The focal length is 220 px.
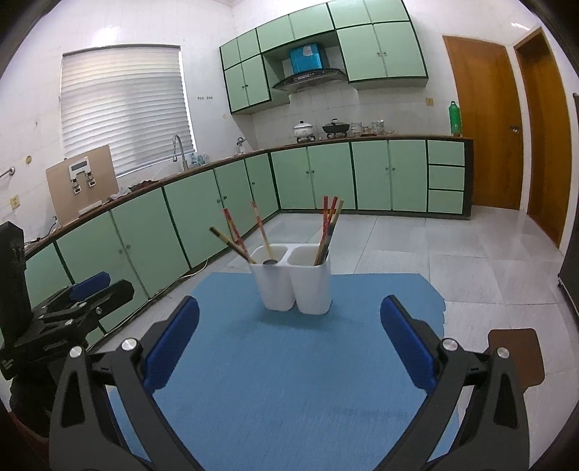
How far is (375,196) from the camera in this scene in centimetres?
201.8

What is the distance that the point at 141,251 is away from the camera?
1.241 metres

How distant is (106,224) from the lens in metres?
1.008

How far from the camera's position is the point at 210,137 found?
2.255 meters

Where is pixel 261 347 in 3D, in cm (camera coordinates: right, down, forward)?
(-5.1, 19.8, 36.1)

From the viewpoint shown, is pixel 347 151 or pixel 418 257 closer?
pixel 418 257

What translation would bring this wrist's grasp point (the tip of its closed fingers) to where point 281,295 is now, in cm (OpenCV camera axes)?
(-1.8, 7.8, 29.4)

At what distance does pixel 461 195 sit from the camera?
1.550m

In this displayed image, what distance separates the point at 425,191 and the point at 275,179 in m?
1.610

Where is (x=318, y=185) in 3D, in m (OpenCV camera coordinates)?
(0.298, -0.536, 2.269)

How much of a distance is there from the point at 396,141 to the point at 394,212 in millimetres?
688

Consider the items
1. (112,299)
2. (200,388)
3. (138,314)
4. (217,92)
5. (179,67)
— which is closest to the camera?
(112,299)

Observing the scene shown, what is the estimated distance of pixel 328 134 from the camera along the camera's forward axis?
86.11 inches

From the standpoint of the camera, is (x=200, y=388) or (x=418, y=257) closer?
(x=200, y=388)

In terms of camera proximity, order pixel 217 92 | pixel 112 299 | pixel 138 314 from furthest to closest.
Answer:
pixel 217 92
pixel 138 314
pixel 112 299

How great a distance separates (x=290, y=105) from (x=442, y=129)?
1865mm

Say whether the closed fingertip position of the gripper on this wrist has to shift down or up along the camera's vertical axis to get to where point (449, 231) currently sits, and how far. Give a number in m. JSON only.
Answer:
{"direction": "up", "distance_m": 0.081}

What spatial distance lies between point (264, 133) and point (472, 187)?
8.612 feet

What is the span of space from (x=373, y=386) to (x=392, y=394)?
3.1cm

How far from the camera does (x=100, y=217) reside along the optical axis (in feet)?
3.183

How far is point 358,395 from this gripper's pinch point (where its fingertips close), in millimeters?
240

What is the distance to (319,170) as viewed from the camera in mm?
2183

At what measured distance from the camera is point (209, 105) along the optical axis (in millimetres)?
2156

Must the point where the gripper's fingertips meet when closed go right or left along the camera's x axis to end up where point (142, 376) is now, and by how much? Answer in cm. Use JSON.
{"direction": "left", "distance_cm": 5.6}

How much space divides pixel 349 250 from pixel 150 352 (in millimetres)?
1603

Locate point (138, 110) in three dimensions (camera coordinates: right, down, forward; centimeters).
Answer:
(-141.8, -118.2, 145.4)

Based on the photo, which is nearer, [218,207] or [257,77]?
[218,207]
